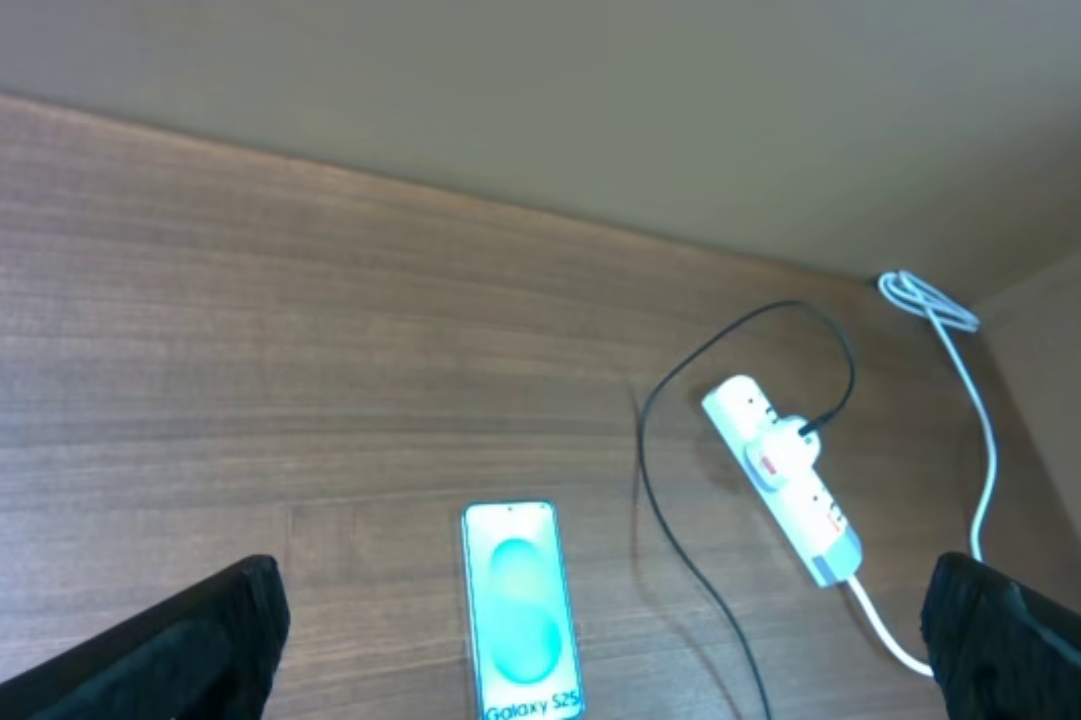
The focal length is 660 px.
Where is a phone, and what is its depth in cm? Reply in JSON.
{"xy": [517, 638], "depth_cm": 43.1}
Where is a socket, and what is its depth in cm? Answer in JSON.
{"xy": [781, 478], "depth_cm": 57.2}
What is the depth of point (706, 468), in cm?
59.3
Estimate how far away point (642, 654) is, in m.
0.478
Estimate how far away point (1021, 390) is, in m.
0.930
